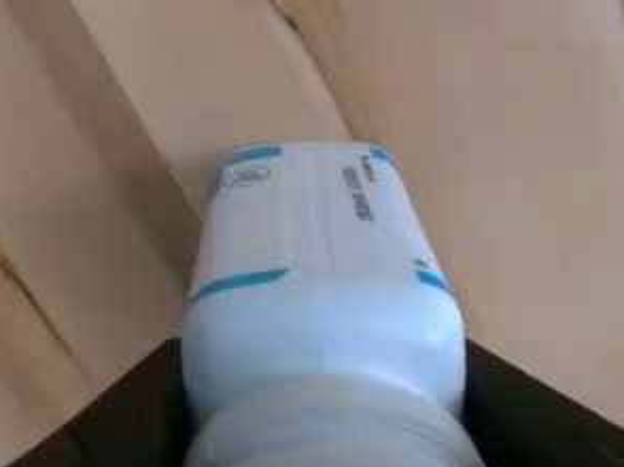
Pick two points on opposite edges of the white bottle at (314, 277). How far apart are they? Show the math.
Physical size ≈ 3.2 cm
Edges: (195, 283), (443, 272)
Size in pixels = √((443 − 195)² + (283 − 272)²) = 248 px
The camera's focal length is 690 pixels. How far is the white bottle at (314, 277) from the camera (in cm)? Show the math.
Depth = focal length × physical size ÷ size in pixels = 690 × 3.2 ÷ 248 = 8.9 cm
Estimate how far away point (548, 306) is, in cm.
14.6
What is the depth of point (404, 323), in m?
0.08
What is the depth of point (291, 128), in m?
0.13
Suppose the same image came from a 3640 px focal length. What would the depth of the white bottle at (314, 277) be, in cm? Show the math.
Depth = focal length × physical size ÷ size in pixels = 3640 × 3.2 ÷ 248 = 47.0 cm
